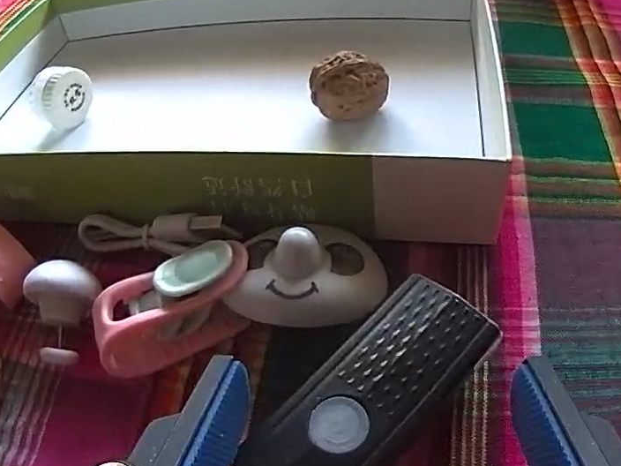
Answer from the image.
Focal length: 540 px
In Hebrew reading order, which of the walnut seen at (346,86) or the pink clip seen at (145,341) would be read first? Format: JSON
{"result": "the walnut"}

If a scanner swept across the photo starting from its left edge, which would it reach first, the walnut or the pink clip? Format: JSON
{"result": "the pink clip"}

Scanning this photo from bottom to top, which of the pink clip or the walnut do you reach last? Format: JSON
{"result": "the walnut"}

